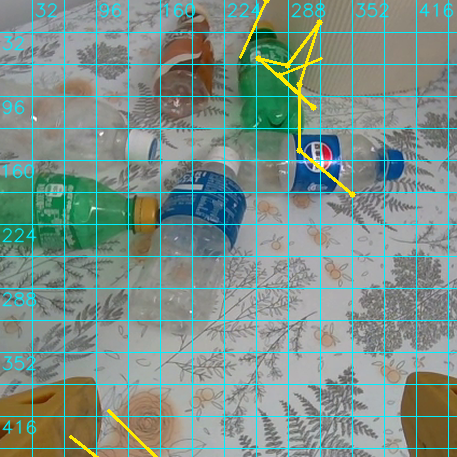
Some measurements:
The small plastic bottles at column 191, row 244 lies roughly 0.224 metres from the fingertips.
